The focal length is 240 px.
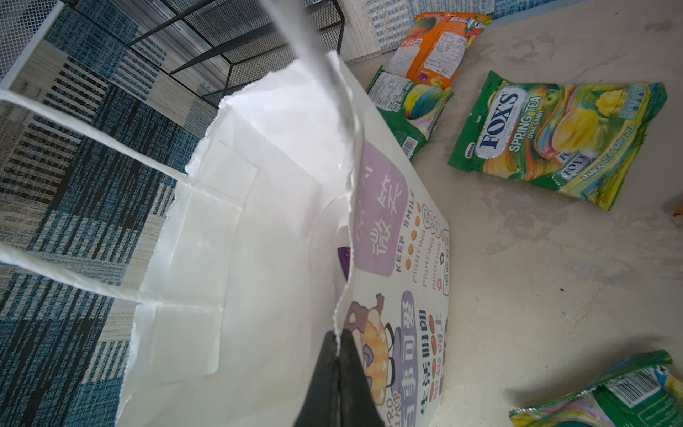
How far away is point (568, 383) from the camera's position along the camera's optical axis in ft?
0.76

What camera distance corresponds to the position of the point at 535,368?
9.61 inches

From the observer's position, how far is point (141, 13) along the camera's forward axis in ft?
1.66

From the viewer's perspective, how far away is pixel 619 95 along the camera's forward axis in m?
0.26

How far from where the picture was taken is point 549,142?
0.27 m

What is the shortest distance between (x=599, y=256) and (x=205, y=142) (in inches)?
14.98

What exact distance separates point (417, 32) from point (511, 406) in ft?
1.63

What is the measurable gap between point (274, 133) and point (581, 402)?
1.085 feet

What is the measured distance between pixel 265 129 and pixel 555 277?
324 millimetres

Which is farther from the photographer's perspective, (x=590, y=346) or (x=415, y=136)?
(x=415, y=136)

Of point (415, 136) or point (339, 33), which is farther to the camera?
point (339, 33)

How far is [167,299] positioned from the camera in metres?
0.15

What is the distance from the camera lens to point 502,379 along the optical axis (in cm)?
25.3

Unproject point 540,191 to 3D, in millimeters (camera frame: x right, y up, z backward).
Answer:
(242, 21, -287)

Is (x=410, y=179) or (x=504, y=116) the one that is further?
(x=504, y=116)

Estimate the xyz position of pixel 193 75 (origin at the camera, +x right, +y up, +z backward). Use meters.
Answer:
(-0.372, 0.327, -0.619)

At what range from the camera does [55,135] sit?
0.42m

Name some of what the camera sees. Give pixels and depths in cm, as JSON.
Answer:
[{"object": "paper bag", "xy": [241, 241], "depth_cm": 19.4}]
